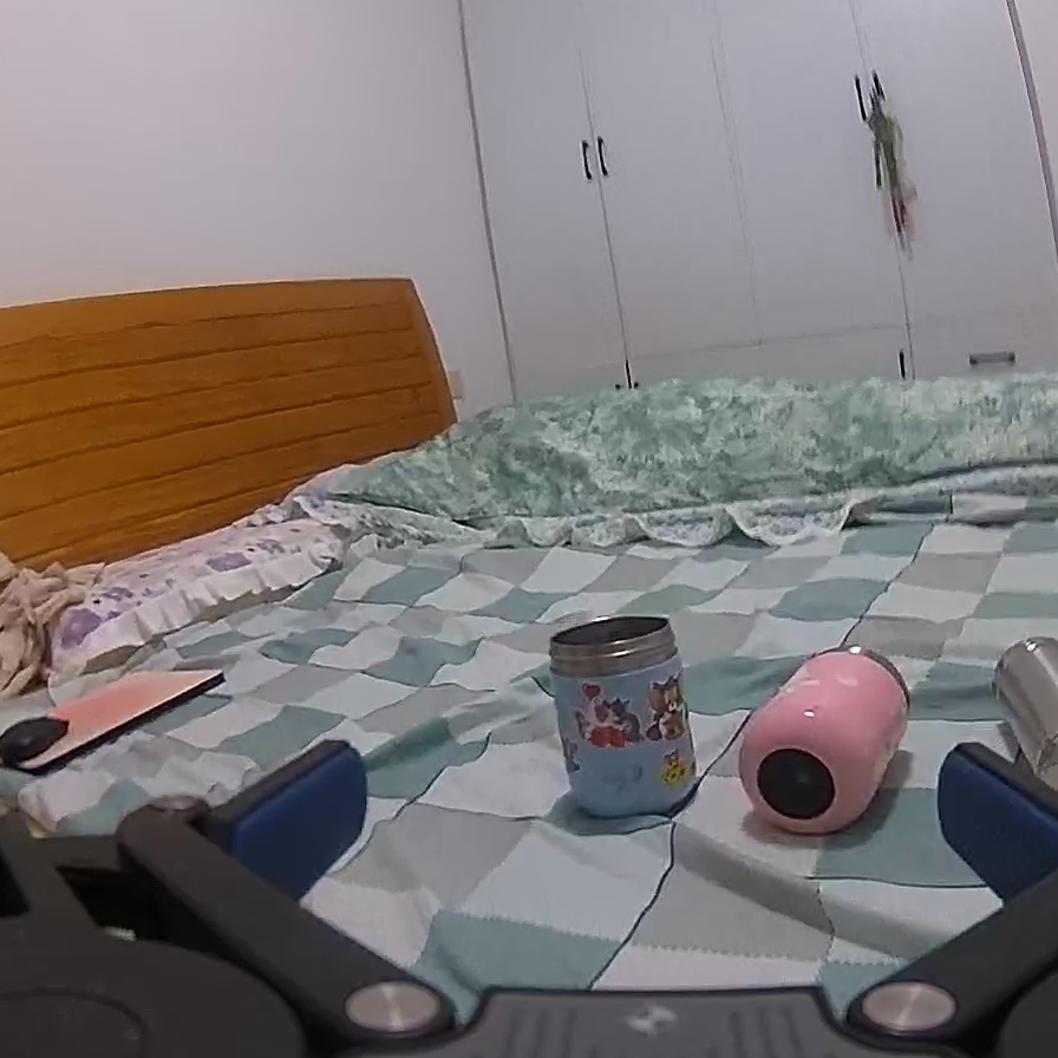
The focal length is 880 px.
Imagine someone sliding the pink cup @ (820, 748) over to the blue patterned cup @ (616, 672). Right or left, in the image?

Left

Is the pink cup @ (820, 748) too wide to go between the gripper's fingers at their full opening of 4.1 cm?

Yes

Is the blue patterned cup @ (616, 672) less than 4 cm in width?

No

